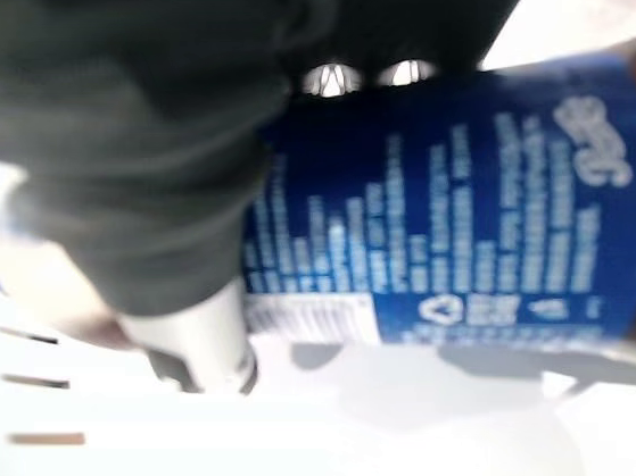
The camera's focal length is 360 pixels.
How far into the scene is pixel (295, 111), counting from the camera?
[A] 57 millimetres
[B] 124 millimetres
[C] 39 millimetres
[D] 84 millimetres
D
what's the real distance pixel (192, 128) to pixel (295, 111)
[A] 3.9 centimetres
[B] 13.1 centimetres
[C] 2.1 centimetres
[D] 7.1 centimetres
A
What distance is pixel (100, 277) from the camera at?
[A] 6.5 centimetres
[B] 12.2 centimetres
A
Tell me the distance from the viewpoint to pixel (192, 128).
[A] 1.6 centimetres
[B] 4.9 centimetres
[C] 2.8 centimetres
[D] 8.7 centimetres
B
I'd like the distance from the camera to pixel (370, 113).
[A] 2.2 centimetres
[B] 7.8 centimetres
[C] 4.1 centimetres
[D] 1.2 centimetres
B
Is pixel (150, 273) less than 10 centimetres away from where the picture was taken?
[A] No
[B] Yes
B
